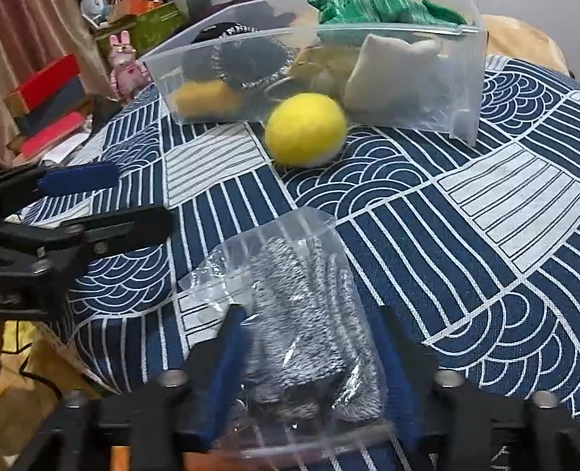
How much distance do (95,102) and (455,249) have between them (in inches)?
35.28

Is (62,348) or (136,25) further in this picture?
(136,25)

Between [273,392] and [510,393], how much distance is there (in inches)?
3.47

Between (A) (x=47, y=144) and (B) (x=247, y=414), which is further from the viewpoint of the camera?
(A) (x=47, y=144)

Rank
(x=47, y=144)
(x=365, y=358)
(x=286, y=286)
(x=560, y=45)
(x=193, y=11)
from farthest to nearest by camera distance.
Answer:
1. (x=193, y=11)
2. (x=560, y=45)
3. (x=47, y=144)
4. (x=286, y=286)
5. (x=365, y=358)

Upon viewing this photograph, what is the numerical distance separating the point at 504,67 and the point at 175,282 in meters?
0.309

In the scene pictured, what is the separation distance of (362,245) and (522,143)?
13.2 centimetres

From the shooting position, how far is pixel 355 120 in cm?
21.3

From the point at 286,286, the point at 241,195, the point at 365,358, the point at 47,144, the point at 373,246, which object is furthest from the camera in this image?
the point at 47,144

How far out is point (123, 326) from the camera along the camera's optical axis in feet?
0.504

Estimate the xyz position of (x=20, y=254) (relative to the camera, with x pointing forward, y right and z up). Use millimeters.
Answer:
(90, -95, -7)

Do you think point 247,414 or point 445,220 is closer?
point 247,414

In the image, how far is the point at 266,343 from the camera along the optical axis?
113mm

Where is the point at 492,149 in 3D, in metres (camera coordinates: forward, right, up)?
(0.176, 0.125, 0.054)

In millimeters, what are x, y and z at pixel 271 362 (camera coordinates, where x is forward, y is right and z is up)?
(108, -7, -43)

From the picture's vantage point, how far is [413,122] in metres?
0.195

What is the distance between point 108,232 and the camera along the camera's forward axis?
0.395 feet

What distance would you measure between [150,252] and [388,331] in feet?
0.493

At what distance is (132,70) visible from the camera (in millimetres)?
963

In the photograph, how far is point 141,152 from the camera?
0.908ft

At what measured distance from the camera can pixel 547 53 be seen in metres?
0.511

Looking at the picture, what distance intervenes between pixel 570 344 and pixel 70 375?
0.807ft

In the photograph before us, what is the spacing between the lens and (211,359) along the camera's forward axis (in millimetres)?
87
